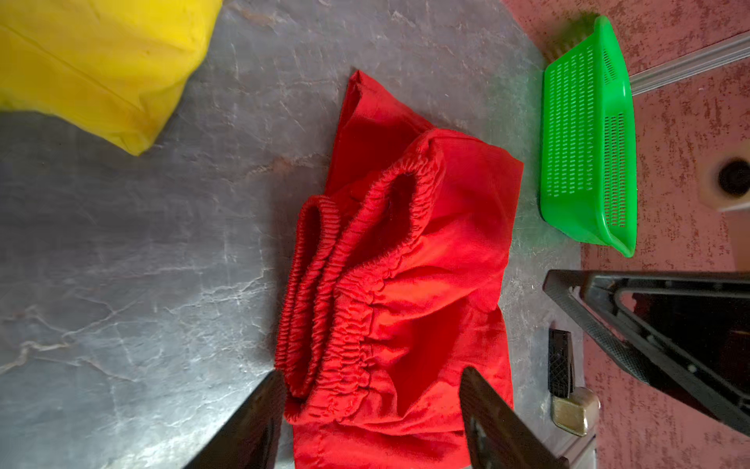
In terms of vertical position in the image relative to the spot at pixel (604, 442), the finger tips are further up.
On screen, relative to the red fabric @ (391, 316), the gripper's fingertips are lower.
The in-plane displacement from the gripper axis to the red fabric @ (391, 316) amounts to 1.7 cm right and 5.9 cm down.
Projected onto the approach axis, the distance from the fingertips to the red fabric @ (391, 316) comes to 9.5 cm.
